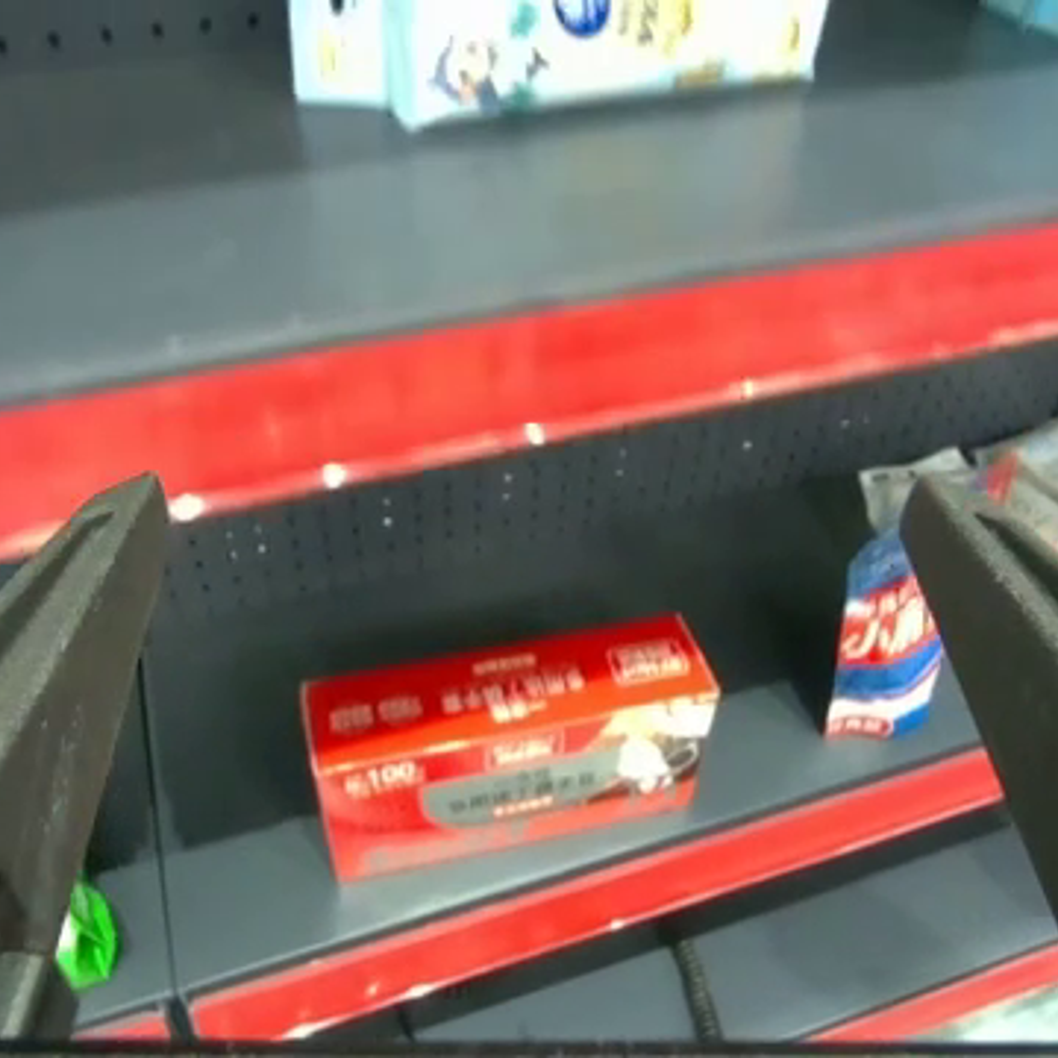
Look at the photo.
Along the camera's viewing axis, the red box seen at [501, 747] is 54.8 cm out.
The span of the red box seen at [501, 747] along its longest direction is 23.8 cm.
